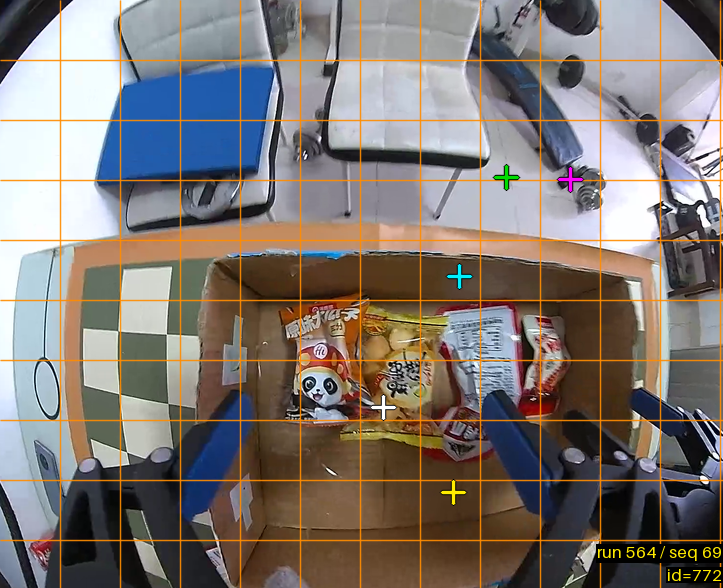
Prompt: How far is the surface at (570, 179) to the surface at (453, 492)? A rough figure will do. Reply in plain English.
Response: Roughly 145 centimetres.

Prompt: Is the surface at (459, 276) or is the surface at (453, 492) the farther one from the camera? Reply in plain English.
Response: Looks like the surface at (453, 492).

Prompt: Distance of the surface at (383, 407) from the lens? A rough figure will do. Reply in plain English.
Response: 22 centimetres or so.

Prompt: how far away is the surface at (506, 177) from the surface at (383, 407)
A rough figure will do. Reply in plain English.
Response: Roughly 122 centimetres.

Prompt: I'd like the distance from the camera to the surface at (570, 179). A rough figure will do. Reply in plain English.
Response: 109 centimetres, roughly.

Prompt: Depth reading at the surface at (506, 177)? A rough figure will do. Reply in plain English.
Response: Estimated at 110 centimetres.

